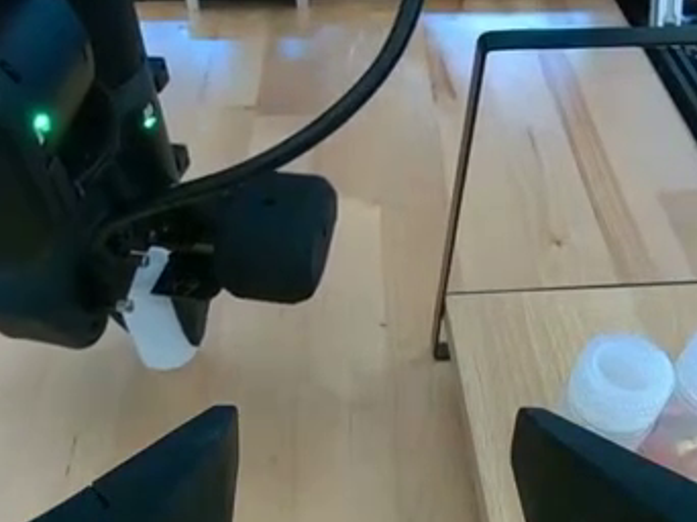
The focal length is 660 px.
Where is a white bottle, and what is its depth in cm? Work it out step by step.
Position in the image: (620, 384)
Edges: (575, 363), (661, 406)
Span in the image = sqrt((661 - 575)^2 + (406 - 363)^2) = 96 px
Real span: about 3.2 cm
Depth = focal length * real span / span in the image = 660 * 3.2 / 96 = 22.0 cm
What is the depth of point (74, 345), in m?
0.241
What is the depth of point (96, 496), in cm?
7.5
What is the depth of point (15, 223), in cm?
16.7
